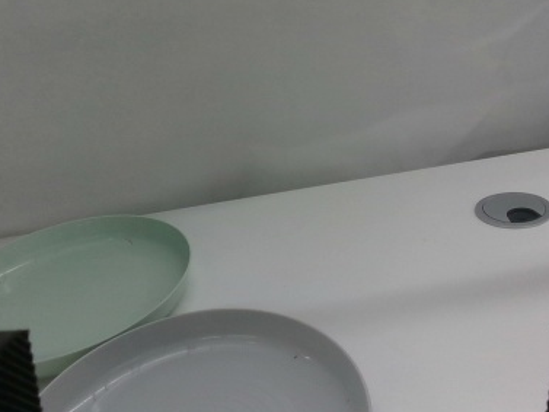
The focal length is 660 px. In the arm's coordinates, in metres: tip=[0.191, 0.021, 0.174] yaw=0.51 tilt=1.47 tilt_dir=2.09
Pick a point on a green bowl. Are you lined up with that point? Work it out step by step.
Green bowl: pixel (61, 293)
Where the gripper would land if it went straight down: below the picture
Offset right in the picture ≈ -0.189 m
Offset up in the picture ≈ 0.329 m
Picture right, in the arm's axes = (cos(yaw), sin(yaw)) = (cos(0.51), sin(0.51)) = (0.873, 0.488)
Picture up, in the arm's axes = (-sin(yaw), cos(yaw)) = (-0.488, 0.873)
Move = offset right × picture right + offset up × picture up = -0.189 × (0.873, 0.488) + 0.329 × (-0.488, 0.873) = (-0.326, 0.195) m
Target = tip + move = (0.191, 0.021) + (-0.326, 0.195) = (-0.135, 0.216) m
Length of the move = √((-0.326)² + 0.195²) = 0.380 m
Lined up (within 0.02 m)? 0.380 ≥ 0.02, so no
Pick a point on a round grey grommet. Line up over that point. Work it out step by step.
Round grey grommet: pixel (519, 210)
Where the gripper would land if it went straight down: below the picture
Offset right in the picture ≈ 0.170 m
Offset up in the picture ≈ 0.374 m
Picture right, in the arm's axes = (cos(yaw), sin(yaw)) = (cos(0.51), sin(0.51)) = (0.873, 0.488)
Picture up, in the arm's axes = (-sin(yaw), cos(yaw)) = (-0.488, 0.873)
Move = offset right × picture right + offset up × picture up = 0.170 × (0.873, 0.488) + 0.374 × (-0.488, 0.873) = (-0.034, 0.409) m
Target = tip + move = (0.191, 0.021) + (-0.034, 0.409) = (0.157, 0.430) m
Length of the move = √((-0.034)² + 0.409²) = 0.410 m
Lined up before the move (within 0.02 m)? 0.410 ≥ 0.02, so no
